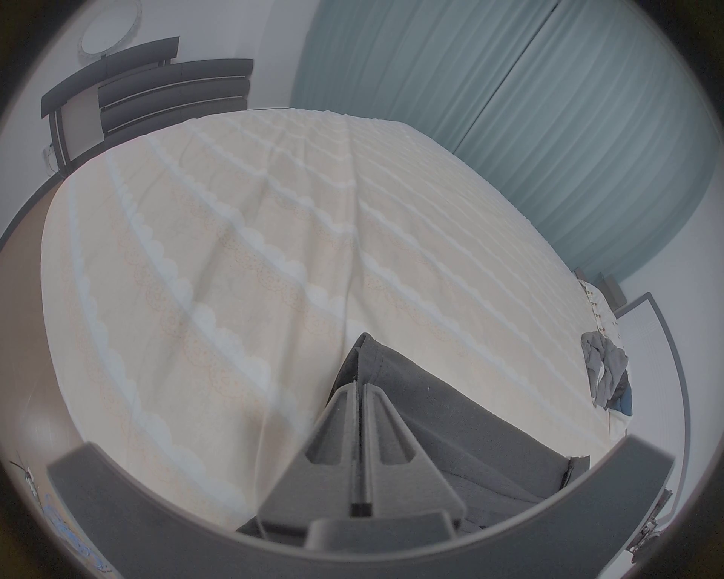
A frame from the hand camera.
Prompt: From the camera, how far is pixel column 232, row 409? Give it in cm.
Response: 9.7

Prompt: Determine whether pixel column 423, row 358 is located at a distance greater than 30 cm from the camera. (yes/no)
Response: no

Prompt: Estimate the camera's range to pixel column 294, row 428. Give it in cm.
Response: 10.5

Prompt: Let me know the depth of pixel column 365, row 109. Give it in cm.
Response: 115.8

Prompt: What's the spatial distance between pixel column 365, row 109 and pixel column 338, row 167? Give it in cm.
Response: 146.3

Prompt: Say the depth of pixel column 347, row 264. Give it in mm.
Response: 182

